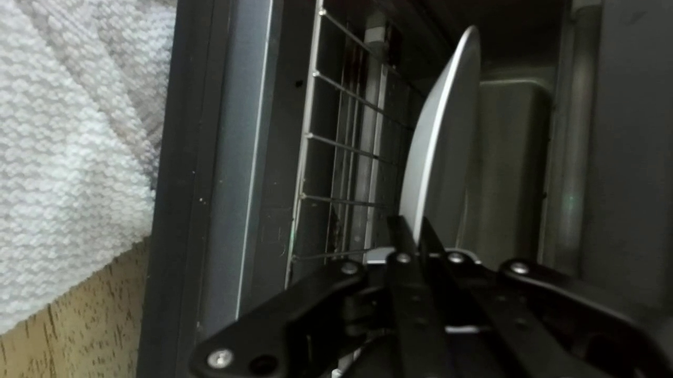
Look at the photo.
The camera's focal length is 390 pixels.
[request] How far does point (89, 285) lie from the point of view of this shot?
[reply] 16.5cm
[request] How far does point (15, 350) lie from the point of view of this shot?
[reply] 14.5cm
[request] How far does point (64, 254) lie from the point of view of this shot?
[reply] 13.9cm
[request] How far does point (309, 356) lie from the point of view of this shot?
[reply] 10.4cm
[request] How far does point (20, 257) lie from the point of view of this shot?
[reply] 12.8cm
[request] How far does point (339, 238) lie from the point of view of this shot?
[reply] 27.3cm
